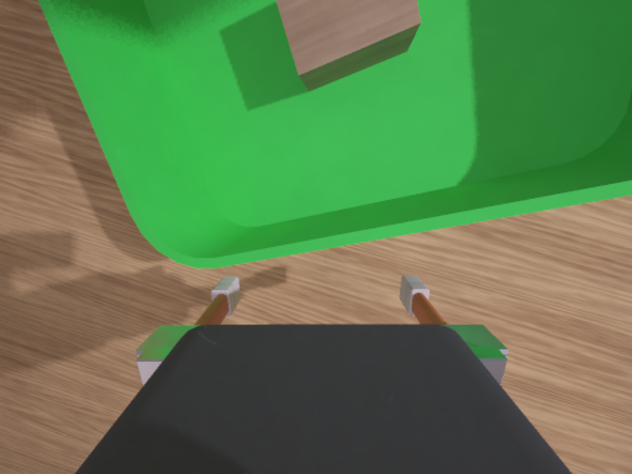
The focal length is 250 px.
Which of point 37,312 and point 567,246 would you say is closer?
point 567,246

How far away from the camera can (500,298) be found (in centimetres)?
20.9

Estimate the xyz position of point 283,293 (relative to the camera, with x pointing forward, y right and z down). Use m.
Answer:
(0.238, -0.031, 0.053)

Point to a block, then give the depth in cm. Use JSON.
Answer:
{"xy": [346, 35], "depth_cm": 13.8}

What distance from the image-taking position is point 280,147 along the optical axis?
7.73 inches

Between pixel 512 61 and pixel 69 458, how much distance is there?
69.3 centimetres

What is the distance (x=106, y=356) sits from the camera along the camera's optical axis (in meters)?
0.297

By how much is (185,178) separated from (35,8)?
7.09 inches

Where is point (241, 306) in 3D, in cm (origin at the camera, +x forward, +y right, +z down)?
(24.9, -7.4, 6.9)

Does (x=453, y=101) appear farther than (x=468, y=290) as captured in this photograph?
No

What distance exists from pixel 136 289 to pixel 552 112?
0.382 metres

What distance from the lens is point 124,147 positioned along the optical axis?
0.469 feet

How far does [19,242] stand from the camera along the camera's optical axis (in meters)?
0.266

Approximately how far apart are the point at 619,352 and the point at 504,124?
21.6 centimetres

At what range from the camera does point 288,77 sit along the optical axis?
0.181 metres

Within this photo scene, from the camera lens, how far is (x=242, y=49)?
0.180 m

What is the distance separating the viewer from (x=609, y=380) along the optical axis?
21.7 cm

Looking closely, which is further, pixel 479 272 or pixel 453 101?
pixel 479 272
